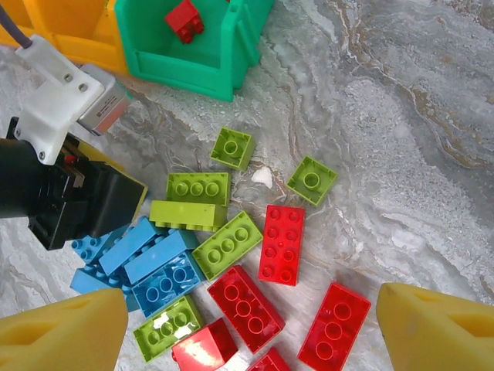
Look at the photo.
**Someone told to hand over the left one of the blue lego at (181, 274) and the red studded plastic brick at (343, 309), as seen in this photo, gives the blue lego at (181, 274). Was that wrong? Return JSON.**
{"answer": "no"}

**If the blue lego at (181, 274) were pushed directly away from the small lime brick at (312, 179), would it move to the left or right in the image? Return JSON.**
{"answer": "left"}

